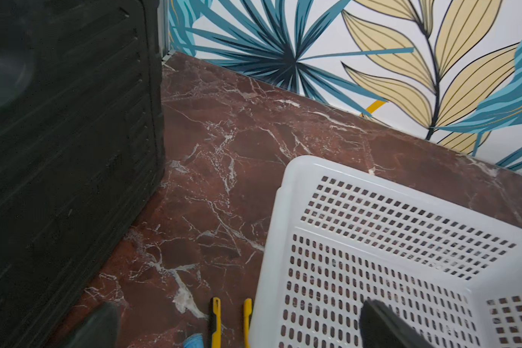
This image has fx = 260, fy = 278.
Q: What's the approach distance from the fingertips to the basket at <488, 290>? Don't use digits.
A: seventeen centimetres
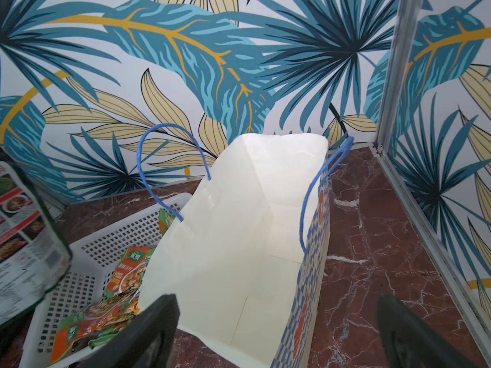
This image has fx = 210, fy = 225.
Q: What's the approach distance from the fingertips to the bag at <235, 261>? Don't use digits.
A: twenty-five centimetres
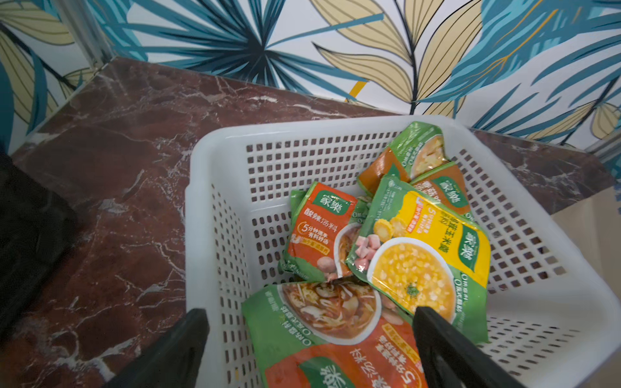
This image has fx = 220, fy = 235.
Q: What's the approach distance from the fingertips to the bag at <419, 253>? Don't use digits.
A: thirteen centimetres
